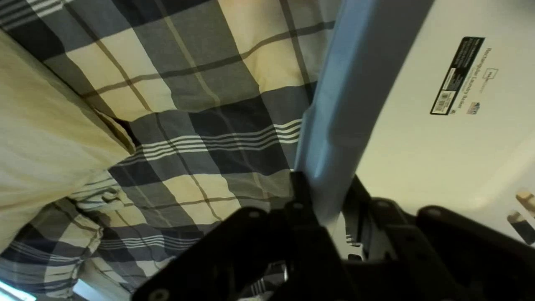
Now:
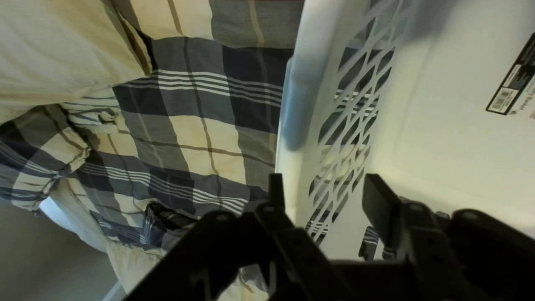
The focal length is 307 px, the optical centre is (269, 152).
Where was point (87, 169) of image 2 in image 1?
[106, 246]
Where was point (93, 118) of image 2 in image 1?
[98, 201]
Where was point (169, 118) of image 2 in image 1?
[163, 182]
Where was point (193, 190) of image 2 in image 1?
hidden
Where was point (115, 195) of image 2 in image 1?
[137, 262]
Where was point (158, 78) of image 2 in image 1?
[143, 152]
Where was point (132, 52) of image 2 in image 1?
[114, 138]
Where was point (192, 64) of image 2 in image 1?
[168, 133]
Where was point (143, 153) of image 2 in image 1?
[151, 218]
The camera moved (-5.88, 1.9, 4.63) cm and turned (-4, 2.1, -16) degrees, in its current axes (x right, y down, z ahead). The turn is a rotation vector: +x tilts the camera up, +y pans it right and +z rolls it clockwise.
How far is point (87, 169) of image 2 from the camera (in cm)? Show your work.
In image 1: (106, 246)
Lens distortion: small
Corrected for the turn = (106, 246) rotated by (4, -2.1, 16) degrees = (77, 175)
Disparity in x = 77 - 87 = -10 px
Pixels from centre = 77 - 269 = -192 px
Depth = (focal length × move right - pixels from centre × move ahead) / disparity = (307 × (-5.88) - (-192) × 4.63) / (-10) = (-1805.16 - (-888.96)) / (-10) = -916.2 / (-10) = 91.6 cm
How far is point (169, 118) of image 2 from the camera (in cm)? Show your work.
In image 1: (163, 182)
Lens distortion: small
Corrected for the turn = (163, 182) rotated by (4, -2.1, 16) degrees = (149, 129)
Disparity in x = 149 - 169 = -20 px
Pixels from centre = 149 - 269 = -120 px
Depth = (focal length × move right - pixels from centre × move ahead) / disparity = (307 × (-5.88) - (-120) × 4.63) / (-20) = (-1805.16 - (-555.6)) / (-20) = -1249.56 / (-20) = 62.5 cm
